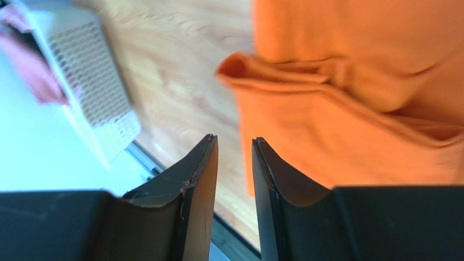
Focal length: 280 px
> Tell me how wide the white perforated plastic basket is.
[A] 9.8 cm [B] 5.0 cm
[A] 9.8 cm
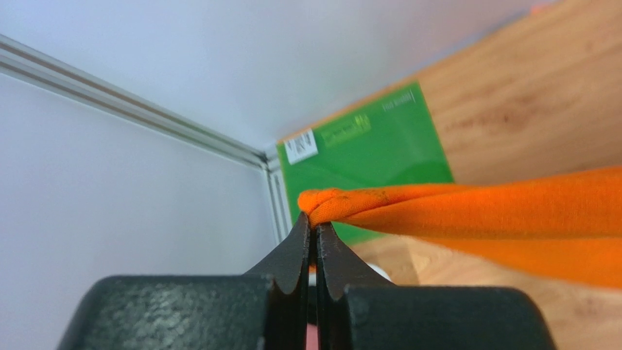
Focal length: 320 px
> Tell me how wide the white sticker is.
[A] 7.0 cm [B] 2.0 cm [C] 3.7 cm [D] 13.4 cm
[A] 7.0 cm
